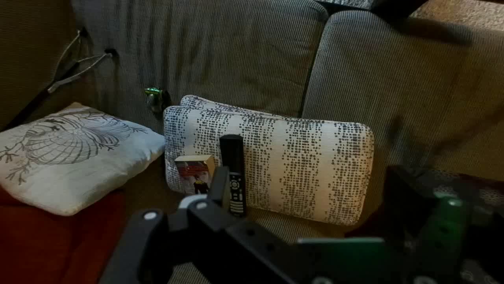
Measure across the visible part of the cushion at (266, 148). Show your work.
Physical size ≈ 24.9 cm
Edges: (261, 208), (270, 116)
Size in the image = √((270 − 261)² + (208 − 116)²) = 92 px
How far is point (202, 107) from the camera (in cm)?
80.1
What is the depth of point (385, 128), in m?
0.78
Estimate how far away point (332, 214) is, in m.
0.73
